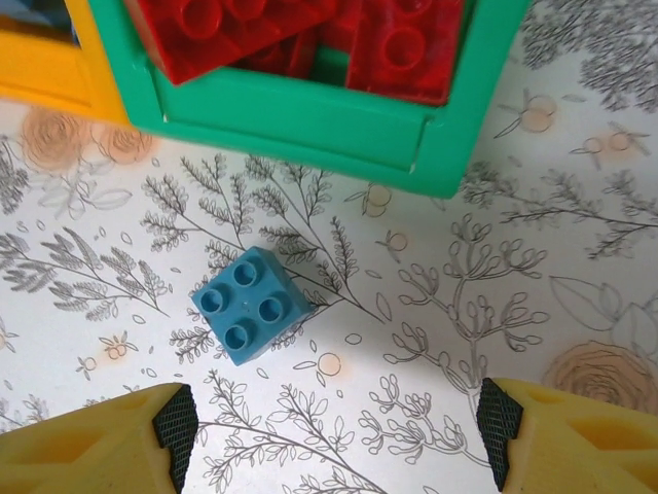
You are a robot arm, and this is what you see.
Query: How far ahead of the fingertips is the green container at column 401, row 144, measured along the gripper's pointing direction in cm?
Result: 5.5 centimetres
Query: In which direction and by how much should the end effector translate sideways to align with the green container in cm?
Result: right: 2.1 centimetres
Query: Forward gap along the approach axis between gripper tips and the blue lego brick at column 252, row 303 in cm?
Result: 5.4 centimetres
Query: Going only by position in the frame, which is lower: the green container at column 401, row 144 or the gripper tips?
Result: the gripper tips
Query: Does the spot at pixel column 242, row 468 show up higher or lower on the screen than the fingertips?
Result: lower
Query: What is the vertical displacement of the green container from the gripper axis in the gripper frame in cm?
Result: up: 4.8 centimetres
